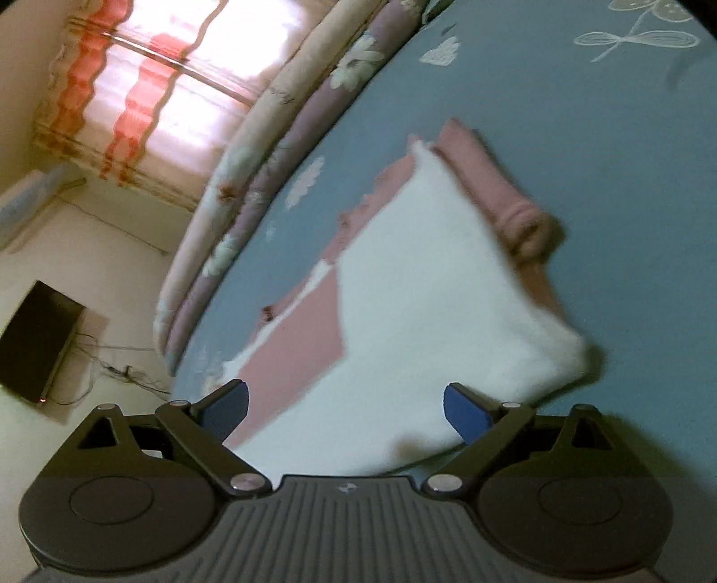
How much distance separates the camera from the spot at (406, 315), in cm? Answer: 20.9
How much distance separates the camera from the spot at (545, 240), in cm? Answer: 15.1
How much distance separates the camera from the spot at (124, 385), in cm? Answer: 161.5
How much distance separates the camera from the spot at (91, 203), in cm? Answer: 213.8
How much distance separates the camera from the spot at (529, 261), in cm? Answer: 15.5
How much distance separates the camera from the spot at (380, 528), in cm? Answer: 4.4
